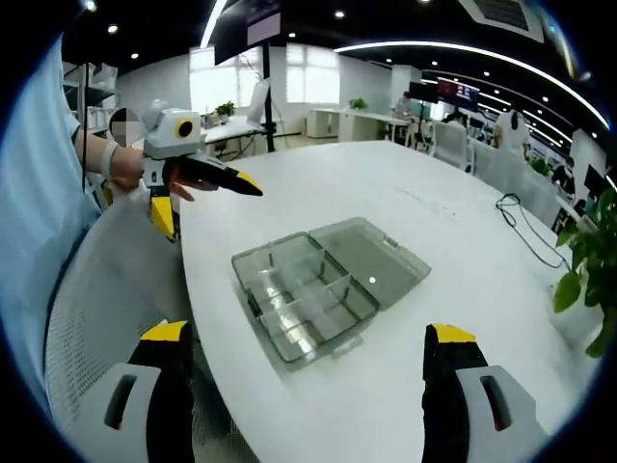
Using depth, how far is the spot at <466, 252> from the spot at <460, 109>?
Somewhere around 102.1 inches.
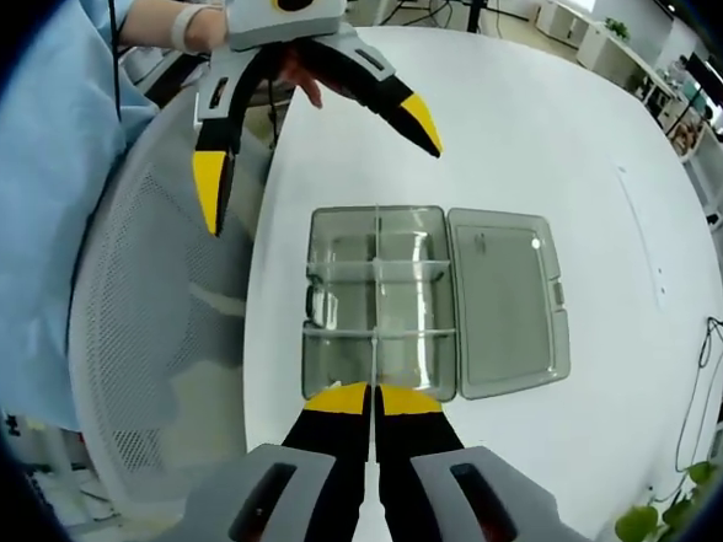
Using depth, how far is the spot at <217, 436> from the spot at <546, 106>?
Somewhere around 27.2 inches.
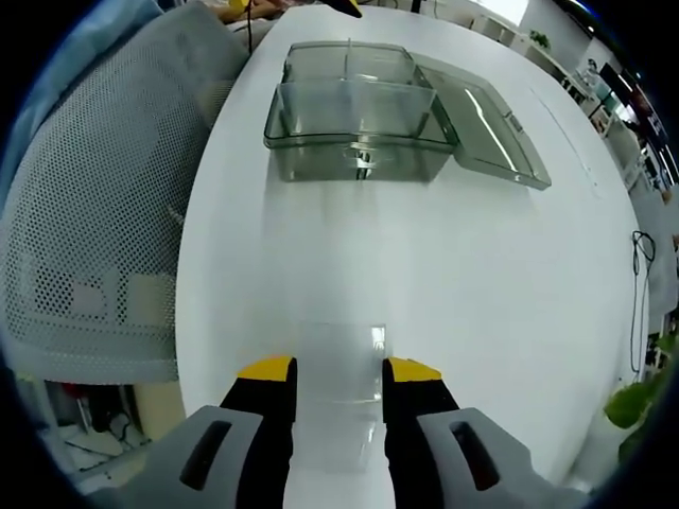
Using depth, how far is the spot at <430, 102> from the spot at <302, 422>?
Somewhere around 9.1 inches.
